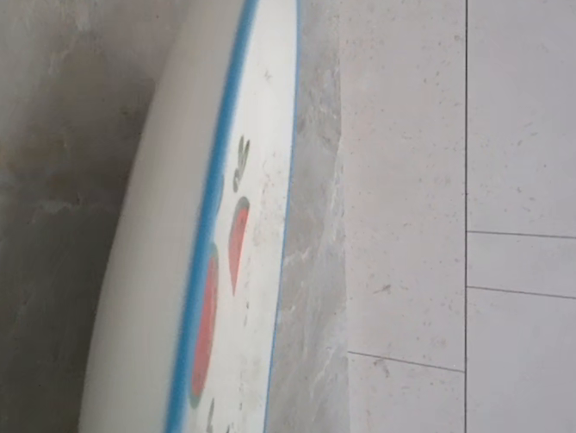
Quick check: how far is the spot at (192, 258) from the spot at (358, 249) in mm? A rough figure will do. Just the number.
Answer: 434
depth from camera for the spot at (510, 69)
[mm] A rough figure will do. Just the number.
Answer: 440
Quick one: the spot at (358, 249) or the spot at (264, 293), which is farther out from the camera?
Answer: spot at (358, 249)
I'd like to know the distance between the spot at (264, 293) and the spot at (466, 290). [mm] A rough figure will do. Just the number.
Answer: 287
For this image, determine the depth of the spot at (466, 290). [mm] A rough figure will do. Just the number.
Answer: 482
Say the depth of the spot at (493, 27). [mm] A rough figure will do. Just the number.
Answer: 435
